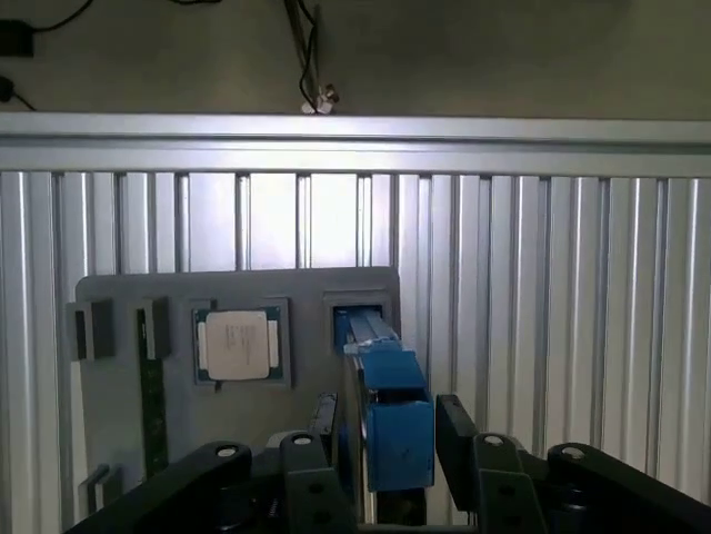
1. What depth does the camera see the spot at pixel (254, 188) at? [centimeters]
28.4 centimetres or so.
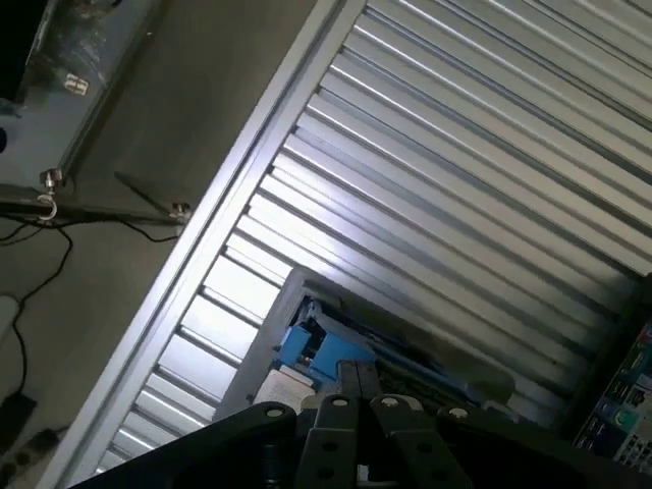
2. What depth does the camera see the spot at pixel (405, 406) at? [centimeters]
10.8 centimetres or so.
